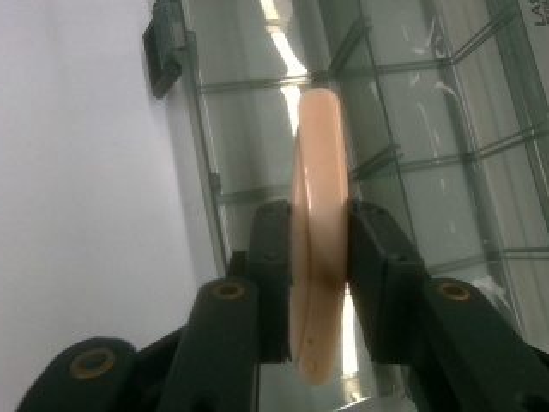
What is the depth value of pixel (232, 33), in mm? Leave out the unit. 166
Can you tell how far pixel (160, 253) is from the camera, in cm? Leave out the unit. 15.4
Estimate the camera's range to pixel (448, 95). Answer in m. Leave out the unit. 0.177
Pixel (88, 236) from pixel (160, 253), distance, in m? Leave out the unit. 0.029
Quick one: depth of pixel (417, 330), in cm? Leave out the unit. 6.9
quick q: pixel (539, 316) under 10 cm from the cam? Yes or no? No
